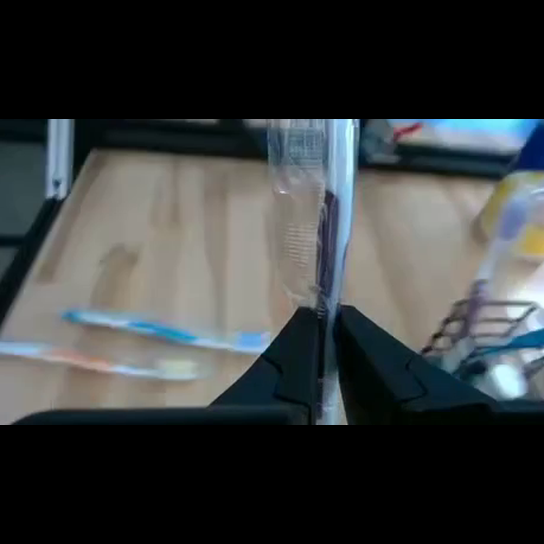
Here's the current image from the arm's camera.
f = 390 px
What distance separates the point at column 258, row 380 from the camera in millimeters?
67mm
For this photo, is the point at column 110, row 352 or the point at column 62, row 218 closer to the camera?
the point at column 110, row 352
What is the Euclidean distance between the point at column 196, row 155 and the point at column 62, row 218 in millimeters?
194mm
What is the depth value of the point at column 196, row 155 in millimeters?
540mm
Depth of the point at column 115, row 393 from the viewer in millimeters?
310mm
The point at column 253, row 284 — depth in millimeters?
401mm
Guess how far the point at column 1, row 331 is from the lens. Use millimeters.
334mm
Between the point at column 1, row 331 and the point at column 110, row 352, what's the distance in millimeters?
90mm
